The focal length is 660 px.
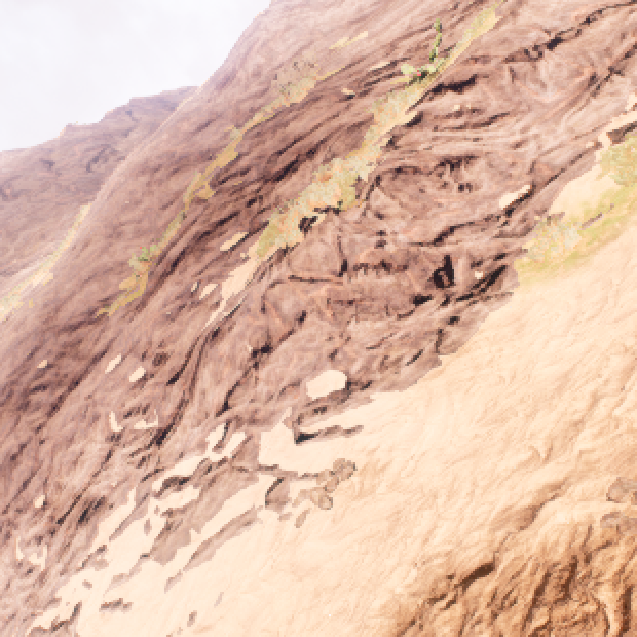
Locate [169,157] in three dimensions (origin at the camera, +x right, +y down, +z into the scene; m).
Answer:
(-3.72, -3.97, 16.17)

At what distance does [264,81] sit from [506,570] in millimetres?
14700

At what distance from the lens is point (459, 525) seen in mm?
3533

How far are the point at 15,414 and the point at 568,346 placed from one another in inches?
483

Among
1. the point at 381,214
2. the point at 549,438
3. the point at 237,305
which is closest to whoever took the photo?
the point at 549,438

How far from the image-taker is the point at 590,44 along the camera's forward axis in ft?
24.6

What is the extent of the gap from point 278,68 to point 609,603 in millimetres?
15220

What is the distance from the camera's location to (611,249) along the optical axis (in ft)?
17.0

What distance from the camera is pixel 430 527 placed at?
3853mm

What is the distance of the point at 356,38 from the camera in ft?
44.6

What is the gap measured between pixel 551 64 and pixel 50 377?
35.0ft

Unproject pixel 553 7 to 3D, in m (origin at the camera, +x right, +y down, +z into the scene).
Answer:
(2.74, -3.65, 8.02)

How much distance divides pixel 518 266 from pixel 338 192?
241cm

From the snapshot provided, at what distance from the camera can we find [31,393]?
13379 millimetres

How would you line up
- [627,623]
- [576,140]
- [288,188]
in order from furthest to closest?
[288,188] > [576,140] > [627,623]

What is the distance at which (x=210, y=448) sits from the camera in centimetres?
738

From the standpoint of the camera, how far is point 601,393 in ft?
11.1

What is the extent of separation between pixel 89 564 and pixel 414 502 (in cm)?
548

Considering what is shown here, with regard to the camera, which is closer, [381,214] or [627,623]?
[627,623]

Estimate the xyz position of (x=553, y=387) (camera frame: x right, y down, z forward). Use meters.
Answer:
(1.42, 0.42, 4.09)

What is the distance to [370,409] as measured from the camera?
5.89 m

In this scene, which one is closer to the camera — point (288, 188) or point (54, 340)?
point (288, 188)

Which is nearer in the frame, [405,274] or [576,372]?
[576,372]
